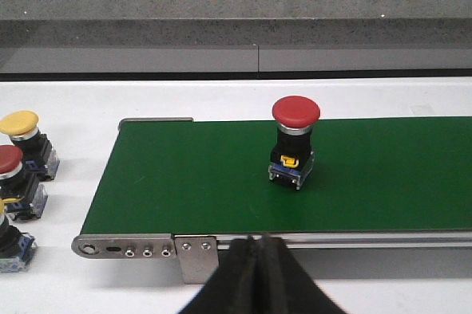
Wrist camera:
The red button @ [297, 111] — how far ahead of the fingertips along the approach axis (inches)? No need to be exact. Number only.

8

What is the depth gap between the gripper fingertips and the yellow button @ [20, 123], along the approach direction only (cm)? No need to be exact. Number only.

31

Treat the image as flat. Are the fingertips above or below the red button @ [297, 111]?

below

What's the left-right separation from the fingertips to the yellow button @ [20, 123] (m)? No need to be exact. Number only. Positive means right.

-0.24

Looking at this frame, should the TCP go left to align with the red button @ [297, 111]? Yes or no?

no

